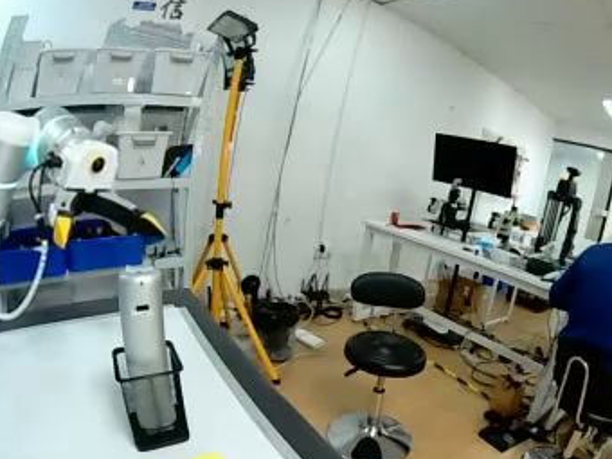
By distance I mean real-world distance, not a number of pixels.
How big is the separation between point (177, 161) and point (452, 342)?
2.15 meters

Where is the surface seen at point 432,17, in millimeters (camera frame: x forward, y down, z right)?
(2992, -2018, 962)

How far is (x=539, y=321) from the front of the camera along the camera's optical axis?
124.96 inches

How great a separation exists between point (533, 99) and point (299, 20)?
11.567 feet

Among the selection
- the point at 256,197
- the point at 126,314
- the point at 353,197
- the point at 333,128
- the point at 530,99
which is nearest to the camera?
the point at 126,314

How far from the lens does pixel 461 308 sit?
119.92 inches

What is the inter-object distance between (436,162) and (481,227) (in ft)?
1.96

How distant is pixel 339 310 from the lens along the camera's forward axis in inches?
112.24

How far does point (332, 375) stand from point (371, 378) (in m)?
0.22

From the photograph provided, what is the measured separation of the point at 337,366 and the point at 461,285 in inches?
63.71

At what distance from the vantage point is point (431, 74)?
3.44m

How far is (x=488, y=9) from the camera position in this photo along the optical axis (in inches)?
99.01

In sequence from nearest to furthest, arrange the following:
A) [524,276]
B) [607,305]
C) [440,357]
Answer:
[607,305] < [524,276] < [440,357]

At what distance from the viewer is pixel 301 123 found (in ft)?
9.40

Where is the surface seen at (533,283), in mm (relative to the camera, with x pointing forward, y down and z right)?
(1512, 222, 1041)

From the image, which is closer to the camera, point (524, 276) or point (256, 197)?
point (524, 276)

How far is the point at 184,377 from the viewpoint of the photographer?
524 millimetres

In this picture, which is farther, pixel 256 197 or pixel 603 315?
pixel 256 197

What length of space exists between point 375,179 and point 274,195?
0.98m

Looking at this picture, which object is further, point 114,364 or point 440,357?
point 440,357

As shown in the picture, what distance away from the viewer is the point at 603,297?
3.234 ft

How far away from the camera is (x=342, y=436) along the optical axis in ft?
4.69

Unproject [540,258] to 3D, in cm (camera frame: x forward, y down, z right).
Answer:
(173.7, 11.4, 123.2)
